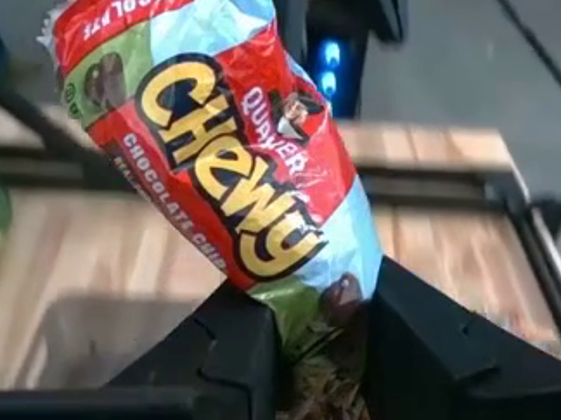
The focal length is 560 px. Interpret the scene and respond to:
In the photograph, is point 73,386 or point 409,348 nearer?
point 409,348

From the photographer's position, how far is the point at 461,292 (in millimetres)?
623

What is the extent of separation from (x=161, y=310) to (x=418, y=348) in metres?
0.452

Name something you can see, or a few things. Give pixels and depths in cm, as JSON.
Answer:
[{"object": "Chewy bar", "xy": [324, 294], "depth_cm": 8.3}]

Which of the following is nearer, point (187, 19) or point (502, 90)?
point (187, 19)

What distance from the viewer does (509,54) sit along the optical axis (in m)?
2.973

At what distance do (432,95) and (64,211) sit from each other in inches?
87.61

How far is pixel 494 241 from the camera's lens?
686mm

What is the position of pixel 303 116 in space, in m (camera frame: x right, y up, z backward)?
(0.003, 0.013, -0.080)

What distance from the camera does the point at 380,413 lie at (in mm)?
89

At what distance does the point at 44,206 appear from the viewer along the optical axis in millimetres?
684

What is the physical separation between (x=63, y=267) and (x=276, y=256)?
58.9 cm

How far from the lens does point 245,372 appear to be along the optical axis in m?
0.062

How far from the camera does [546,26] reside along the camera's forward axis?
326.6 cm

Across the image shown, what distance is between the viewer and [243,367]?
2.48 inches

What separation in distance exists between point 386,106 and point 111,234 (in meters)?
2.050

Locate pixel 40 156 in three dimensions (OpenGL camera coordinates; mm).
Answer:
(-314, 71, -729)

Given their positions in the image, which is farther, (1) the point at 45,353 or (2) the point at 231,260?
(1) the point at 45,353
